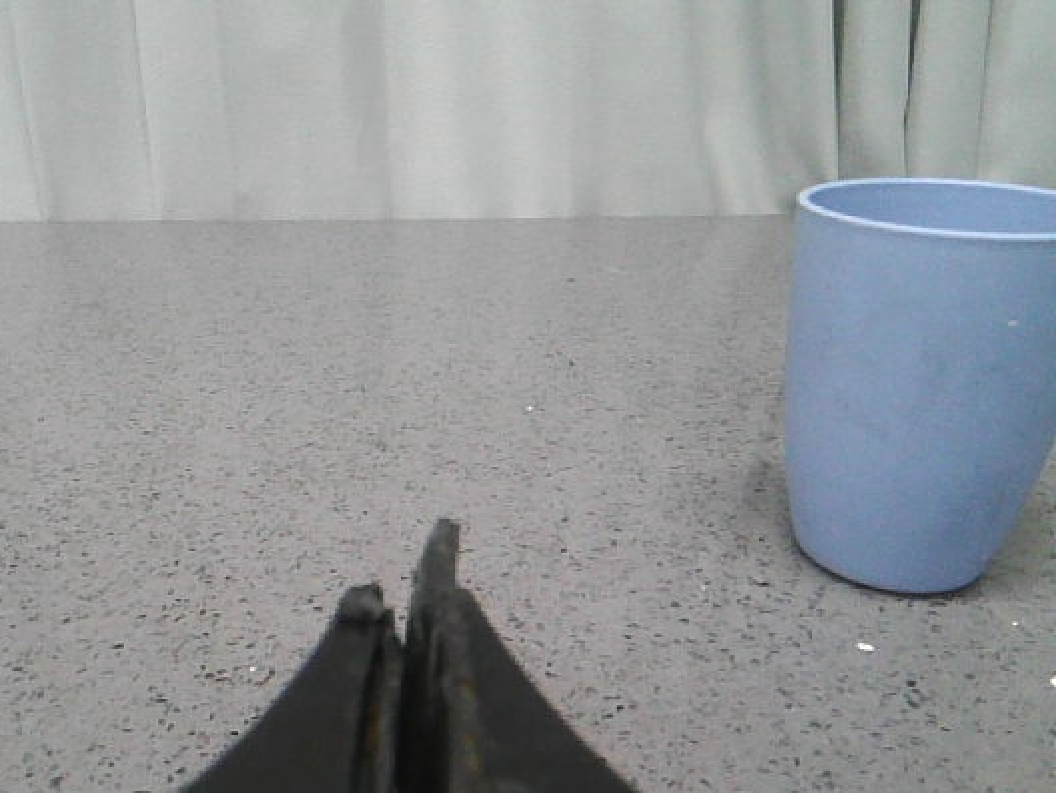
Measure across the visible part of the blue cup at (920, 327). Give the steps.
Real size: about 12.0 cm
Opposite edges: (920, 180), (920, 592)
Size in the image = 592 - 180 = 412 px
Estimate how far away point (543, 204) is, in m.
0.77
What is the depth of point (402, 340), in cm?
49.7
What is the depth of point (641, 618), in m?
0.27
